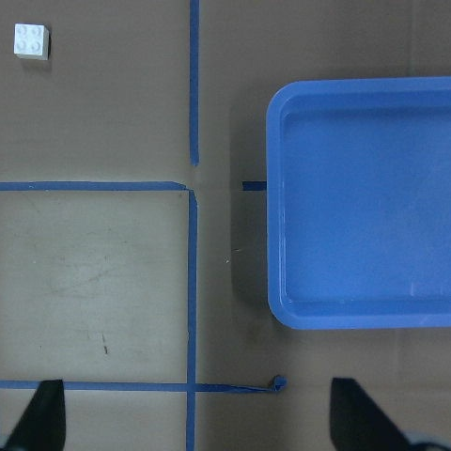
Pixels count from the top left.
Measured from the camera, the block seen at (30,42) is 47 centimeters away.
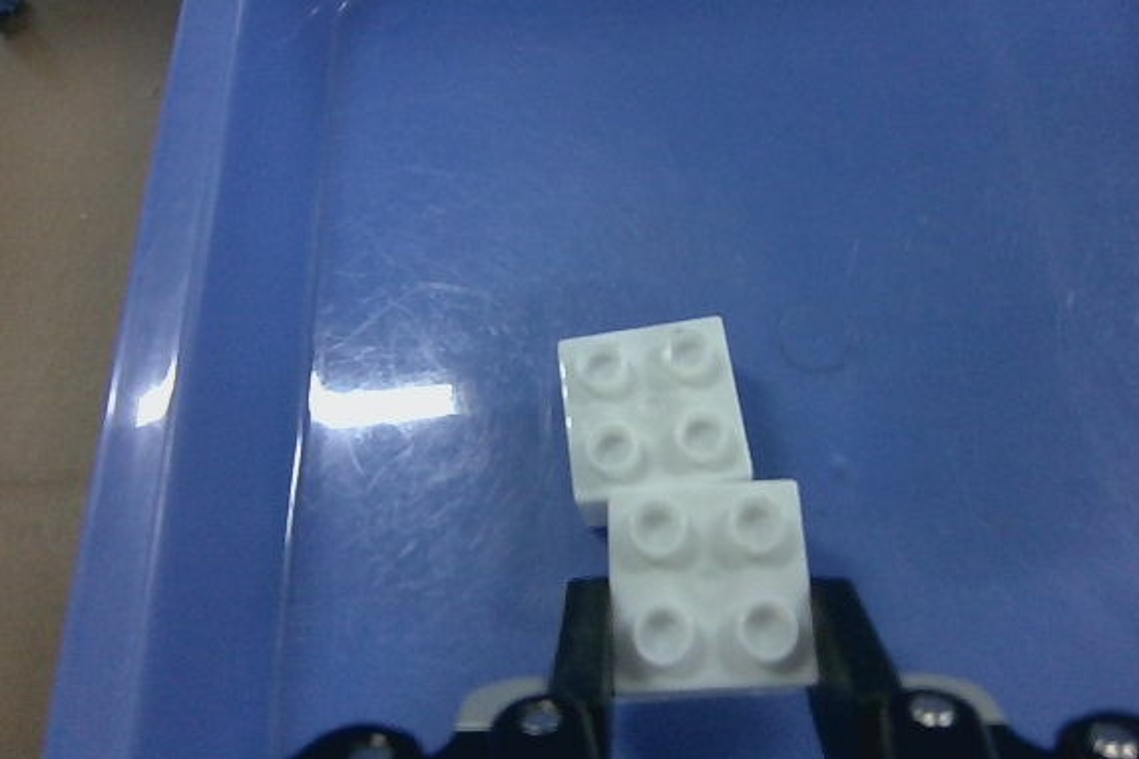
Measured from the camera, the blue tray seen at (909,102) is 22 centimeters away.
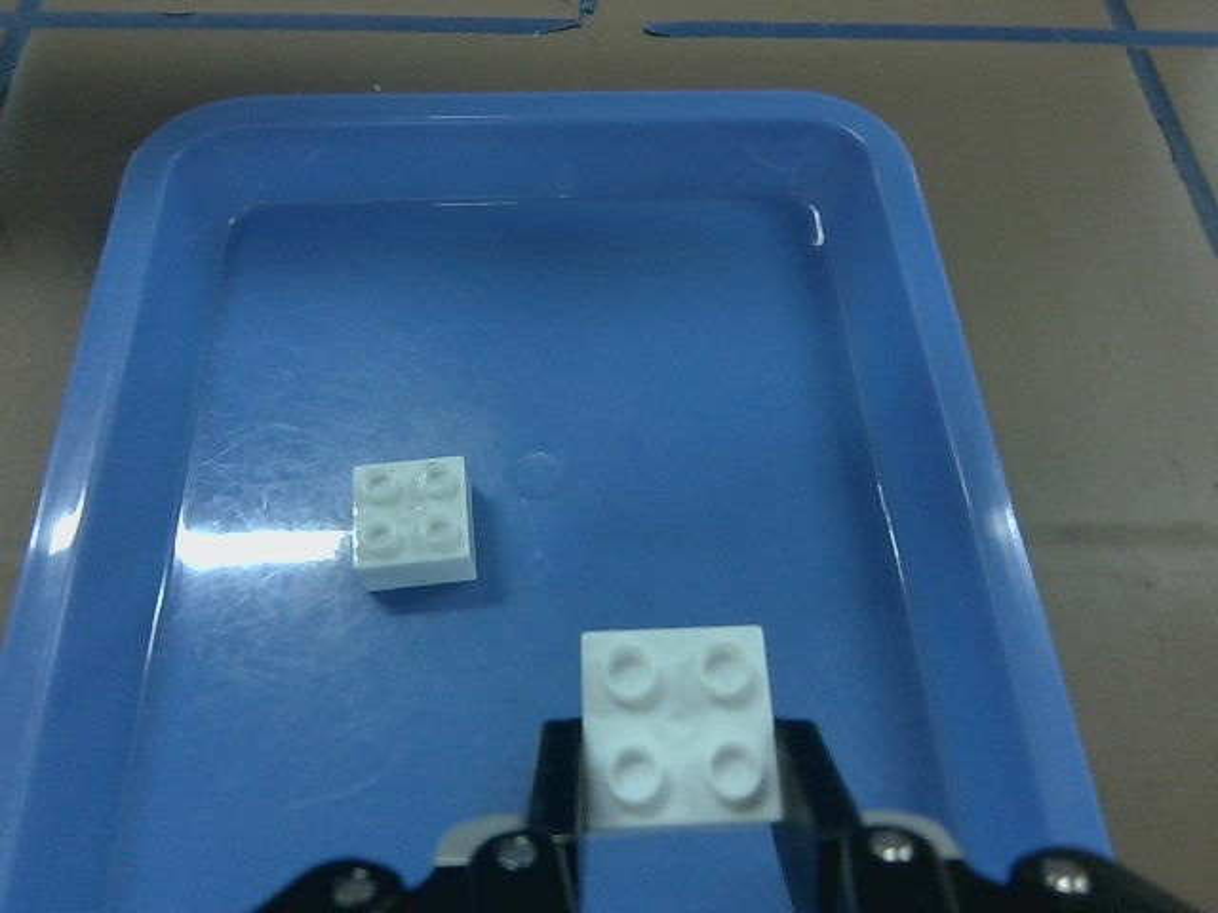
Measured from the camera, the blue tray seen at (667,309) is 31 centimeters away.
